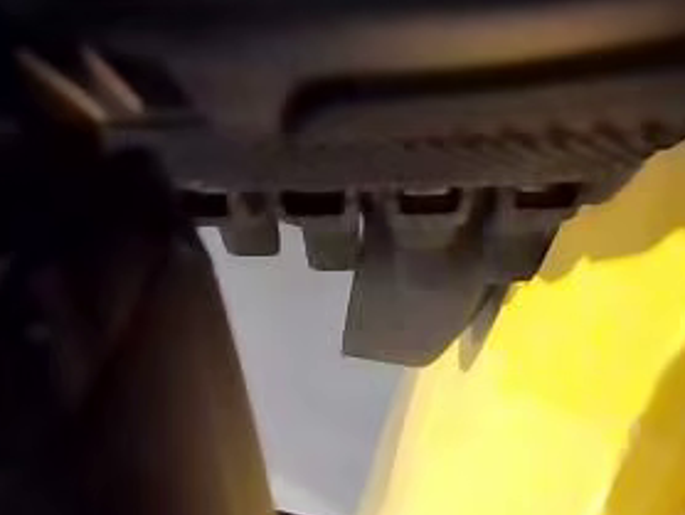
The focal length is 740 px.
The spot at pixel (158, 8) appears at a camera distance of 45 millimeters.
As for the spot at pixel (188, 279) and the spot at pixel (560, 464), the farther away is the spot at pixel (560, 464).
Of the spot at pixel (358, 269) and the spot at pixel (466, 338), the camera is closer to the spot at pixel (358, 269).
